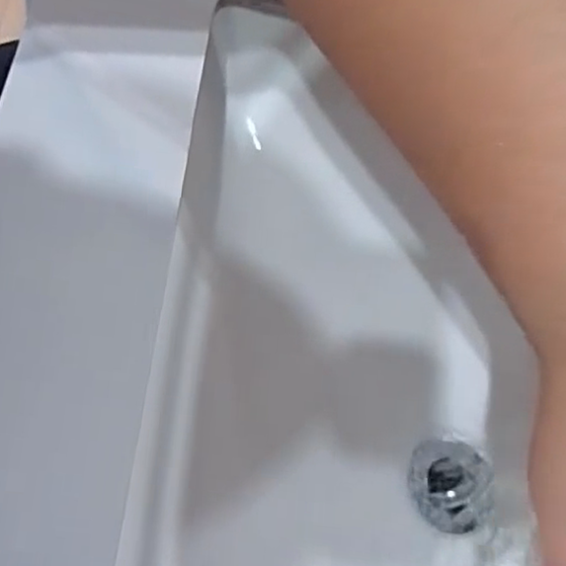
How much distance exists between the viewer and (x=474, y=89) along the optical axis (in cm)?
22.0

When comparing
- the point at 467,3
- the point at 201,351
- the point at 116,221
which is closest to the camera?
the point at 467,3

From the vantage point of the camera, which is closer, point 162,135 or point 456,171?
point 456,171

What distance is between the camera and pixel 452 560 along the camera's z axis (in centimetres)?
42.1

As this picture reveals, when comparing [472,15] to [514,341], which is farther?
[514,341]

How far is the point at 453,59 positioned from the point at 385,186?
237 mm

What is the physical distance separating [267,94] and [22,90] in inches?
6.35

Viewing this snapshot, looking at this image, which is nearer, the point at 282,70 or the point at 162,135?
the point at 162,135

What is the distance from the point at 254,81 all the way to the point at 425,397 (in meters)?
0.232

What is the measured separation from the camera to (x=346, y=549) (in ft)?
1.300

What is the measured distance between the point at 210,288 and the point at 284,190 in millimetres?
90

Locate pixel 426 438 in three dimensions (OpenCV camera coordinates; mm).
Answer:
(90, 101, 448)

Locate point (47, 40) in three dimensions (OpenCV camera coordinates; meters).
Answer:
(-0.117, -0.121, 0.314)

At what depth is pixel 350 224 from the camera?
447mm

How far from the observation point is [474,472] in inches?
17.67

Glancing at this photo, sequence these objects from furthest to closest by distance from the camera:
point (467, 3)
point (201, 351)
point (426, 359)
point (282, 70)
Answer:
1. point (426, 359)
2. point (282, 70)
3. point (201, 351)
4. point (467, 3)

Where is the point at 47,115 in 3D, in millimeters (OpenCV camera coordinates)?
(-111, -80, 299)

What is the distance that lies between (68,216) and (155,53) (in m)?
0.103

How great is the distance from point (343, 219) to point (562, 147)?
0.225 metres

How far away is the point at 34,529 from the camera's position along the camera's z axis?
0.241 metres

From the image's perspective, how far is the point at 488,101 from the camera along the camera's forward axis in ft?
0.727

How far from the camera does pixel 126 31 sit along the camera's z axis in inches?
12.99

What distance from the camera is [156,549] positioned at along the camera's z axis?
305mm
